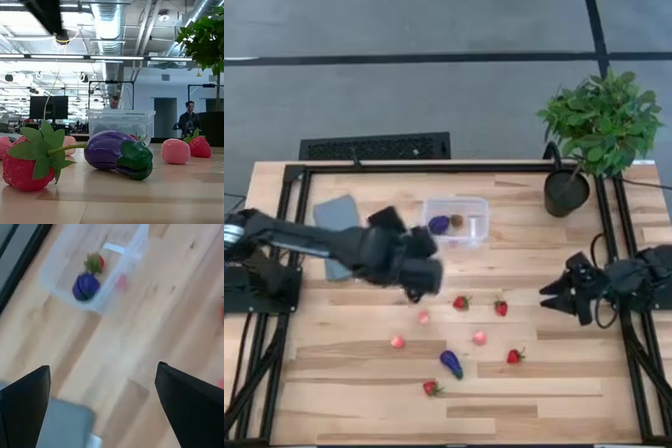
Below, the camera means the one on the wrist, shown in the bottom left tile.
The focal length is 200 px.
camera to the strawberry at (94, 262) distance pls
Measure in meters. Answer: 0.350 meters
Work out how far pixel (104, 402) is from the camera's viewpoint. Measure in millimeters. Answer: 323 millimeters
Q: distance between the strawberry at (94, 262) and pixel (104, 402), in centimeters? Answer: 23.5 centimeters
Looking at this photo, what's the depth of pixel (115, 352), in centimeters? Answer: 33.7 centimeters
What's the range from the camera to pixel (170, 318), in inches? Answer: 12.8 inches
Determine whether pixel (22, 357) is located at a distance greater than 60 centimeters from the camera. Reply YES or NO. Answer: NO
